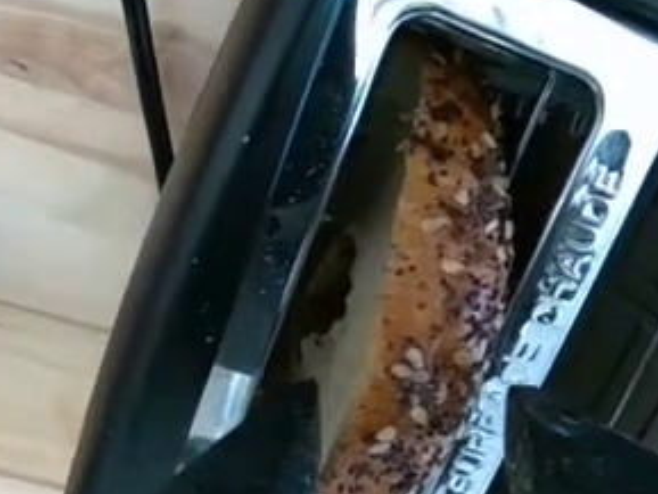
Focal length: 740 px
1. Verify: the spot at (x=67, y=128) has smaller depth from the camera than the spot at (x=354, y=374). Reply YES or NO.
NO.
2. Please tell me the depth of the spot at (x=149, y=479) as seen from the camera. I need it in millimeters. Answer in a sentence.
That's 117 millimetres.
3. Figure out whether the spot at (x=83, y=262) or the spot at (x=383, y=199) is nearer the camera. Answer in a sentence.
The spot at (x=383, y=199) is closer.
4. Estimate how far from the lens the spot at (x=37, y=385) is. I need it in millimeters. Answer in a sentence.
Its depth is about 277 millimetres.
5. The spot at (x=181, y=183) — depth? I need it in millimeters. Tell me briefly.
105 millimetres.
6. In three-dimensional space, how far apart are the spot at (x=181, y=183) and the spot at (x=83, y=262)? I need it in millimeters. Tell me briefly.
Just about 173 millimetres.
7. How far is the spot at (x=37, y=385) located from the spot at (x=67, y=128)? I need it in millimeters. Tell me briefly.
98 millimetres
